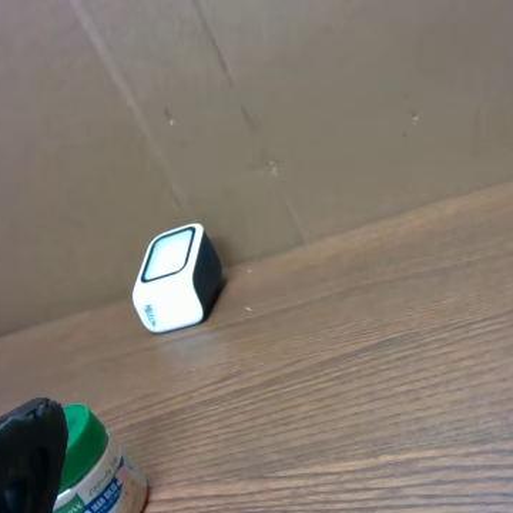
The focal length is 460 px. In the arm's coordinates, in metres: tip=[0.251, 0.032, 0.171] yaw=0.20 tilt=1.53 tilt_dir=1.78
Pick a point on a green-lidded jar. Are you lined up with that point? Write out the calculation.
Green-lidded jar: pixel (101, 483)
Going straight down, the gripper lands: below the picture
Gap right in the picture ~ -0.206 m
Gap up in the picture ~ 0.137 m
Picture right, in the arm's axes = (cos(yaw), sin(yaw)) = (cos(0.20), sin(0.20)) = (0.980, 0.199)
Picture up, in the arm's axes = (-sin(yaw), cos(yaw)) = (-0.199, 0.980)
Move = gap right * picture right + gap up * picture up = -0.206 * (0.980, 0.199) + 0.137 * (-0.199, 0.980) = (-0.229, 0.093) m
Target = tip + move = (0.251, 0.032) + (-0.229, 0.093) = (0.022, 0.125) m
Distance to move = sqrt((-0.229)**2 + 0.093**2) = 0.247 m
Lined up (within 0.02 m)? 0.247 >= 0.02, so no
